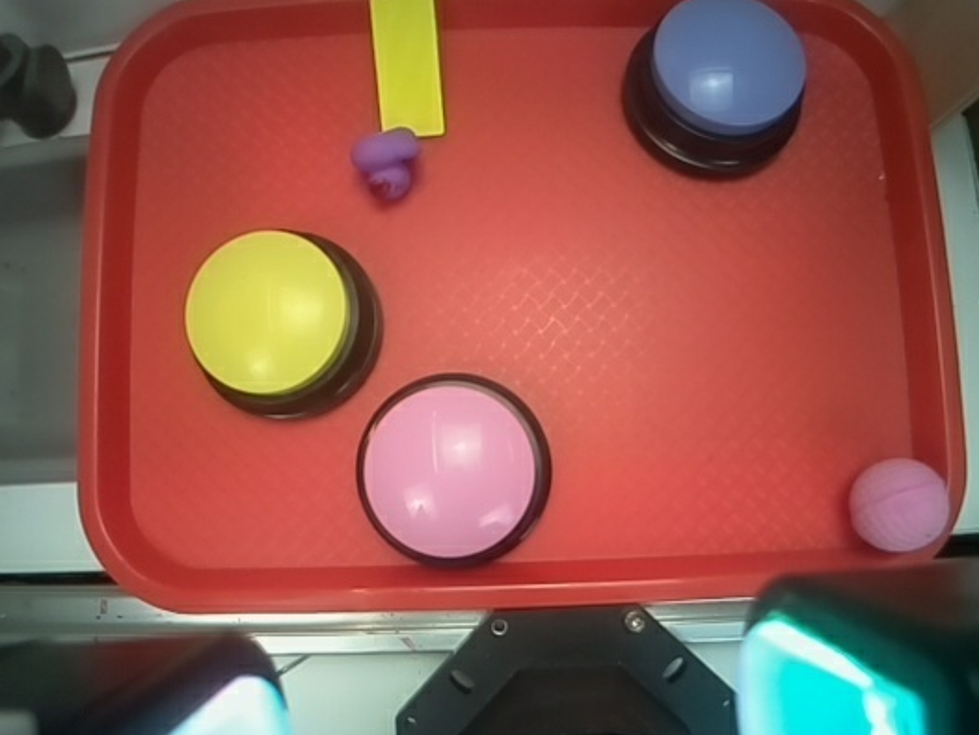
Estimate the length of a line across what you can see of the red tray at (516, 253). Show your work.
Physical size ≈ 43.7 cm
Opposite edges: (82, 303), (950, 303)
Apparent size = 950 - 82 = 868 px
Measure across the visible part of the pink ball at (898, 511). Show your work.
Physical size ≈ 4.4 cm
Opposite edges: (898, 458), (898, 553)
Apparent size = 553 - 458 = 95 px
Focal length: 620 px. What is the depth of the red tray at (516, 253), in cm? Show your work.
Depth = focal length · physical size / apparent size = 620 · 43.7 / 868 = 31.2 cm
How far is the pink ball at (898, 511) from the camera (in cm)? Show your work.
Depth = focal length · physical size / apparent size = 620 · 4.4 / 95 = 28.7 cm
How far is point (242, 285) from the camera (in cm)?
27.4
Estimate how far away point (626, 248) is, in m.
0.311
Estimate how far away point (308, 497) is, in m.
0.307
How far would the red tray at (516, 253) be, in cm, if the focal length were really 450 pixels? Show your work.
Depth = focal length · physical size / apparent size = 450 · 43.7 / 868 = 22.7 cm
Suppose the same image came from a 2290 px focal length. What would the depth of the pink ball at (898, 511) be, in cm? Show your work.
Depth = focal length · physical size / apparent size = 2290 · 4.4 / 95 = 106.1 cm
